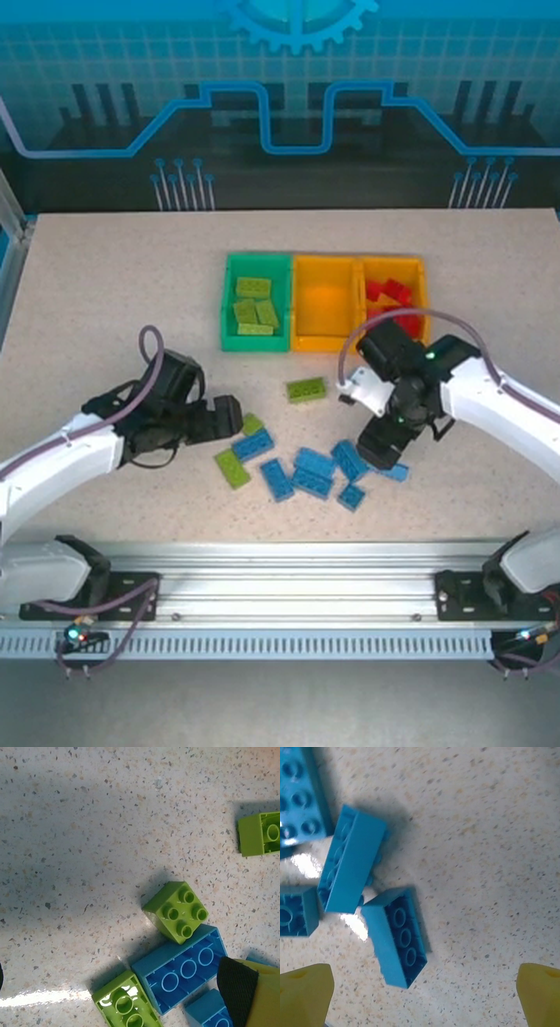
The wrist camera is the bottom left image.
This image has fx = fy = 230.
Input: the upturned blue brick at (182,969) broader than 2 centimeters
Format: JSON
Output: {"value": true}
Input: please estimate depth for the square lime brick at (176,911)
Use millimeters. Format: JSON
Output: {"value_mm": 147}
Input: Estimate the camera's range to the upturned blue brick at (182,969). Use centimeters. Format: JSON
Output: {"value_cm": 15.8}
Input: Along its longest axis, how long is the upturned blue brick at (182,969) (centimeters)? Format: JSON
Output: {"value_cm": 6.5}
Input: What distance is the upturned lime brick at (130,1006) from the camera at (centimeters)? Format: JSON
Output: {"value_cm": 15.1}
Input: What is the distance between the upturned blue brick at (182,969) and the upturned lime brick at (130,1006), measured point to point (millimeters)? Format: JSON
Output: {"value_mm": 44}
